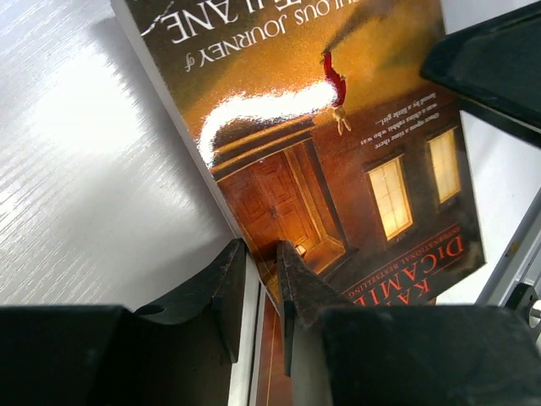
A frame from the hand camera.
> From where the camera stands, is the spot at pixel x=510, y=299 or the spot at pixel x=155, y=156 closer?
a. the spot at pixel x=510, y=299 b. the spot at pixel x=155, y=156
b
> Okay, the spot at pixel x=224, y=260 versus the spot at pixel x=148, y=246: which one's closer to the camera?
a. the spot at pixel x=148, y=246 b. the spot at pixel x=224, y=260
b
> From the camera, how far is the spot at pixel x=359, y=222?
a. 23.7 centimeters b. 15.4 centimeters
b
> Is the spot at pixel x=47, y=259 at less than 8 centimeters from the camera?
a. Yes b. No
b
> Less than 20 centimeters between the lens and the spot at pixel x=17, y=35?
a. No b. Yes
b
> How far is the spot at pixel x=155, y=156 away from the spot at pixel x=359, y=222?
a. 6.1 centimeters b. 14.8 centimeters c. 23.0 centimeters d. 9.5 centimeters
d
> Estimate the real-world distance between the spot at pixel x=224, y=260 and the spot at pixel x=47, y=259.
a. 7.1 centimeters b. 3.7 centimeters c. 1.9 centimeters d. 13.5 centimeters
a
